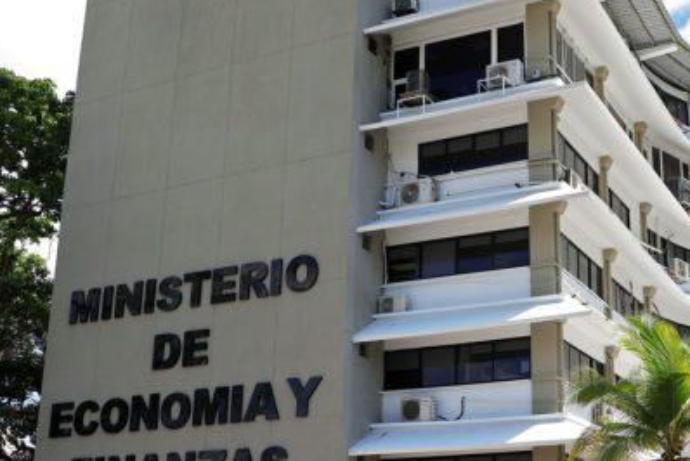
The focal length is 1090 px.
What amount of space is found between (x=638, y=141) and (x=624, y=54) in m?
5.32

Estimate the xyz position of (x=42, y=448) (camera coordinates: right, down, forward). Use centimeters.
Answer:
(-945, 686, 3503)

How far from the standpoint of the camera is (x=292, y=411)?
29825 millimetres

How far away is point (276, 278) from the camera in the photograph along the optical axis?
3134 cm

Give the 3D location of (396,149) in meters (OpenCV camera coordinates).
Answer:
(1.55, -2.41, 32.94)

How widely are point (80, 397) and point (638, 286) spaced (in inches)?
756

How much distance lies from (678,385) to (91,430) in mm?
18519

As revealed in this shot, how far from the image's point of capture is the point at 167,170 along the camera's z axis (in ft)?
115

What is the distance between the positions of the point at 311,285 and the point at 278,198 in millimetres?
3091

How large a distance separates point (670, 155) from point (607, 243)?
9900mm

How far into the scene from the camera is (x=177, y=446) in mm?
31895

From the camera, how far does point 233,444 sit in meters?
30.7

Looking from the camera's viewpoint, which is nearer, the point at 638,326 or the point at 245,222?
the point at 638,326

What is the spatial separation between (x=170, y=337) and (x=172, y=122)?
698 cm

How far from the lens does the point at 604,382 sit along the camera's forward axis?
25.2 meters

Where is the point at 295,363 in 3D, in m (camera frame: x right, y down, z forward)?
(-1.36, 3.68, 30.26)

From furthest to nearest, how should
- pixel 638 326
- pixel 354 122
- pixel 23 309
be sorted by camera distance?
pixel 23 309 > pixel 354 122 > pixel 638 326

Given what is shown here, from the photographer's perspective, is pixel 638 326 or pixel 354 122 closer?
pixel 638 326

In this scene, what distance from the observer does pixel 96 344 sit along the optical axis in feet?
115

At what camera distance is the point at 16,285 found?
127 feet

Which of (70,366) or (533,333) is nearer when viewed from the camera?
(533,333)

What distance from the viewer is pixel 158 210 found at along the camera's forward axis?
34903 millimetres

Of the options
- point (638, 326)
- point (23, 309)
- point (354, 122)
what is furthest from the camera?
point (23, 309)
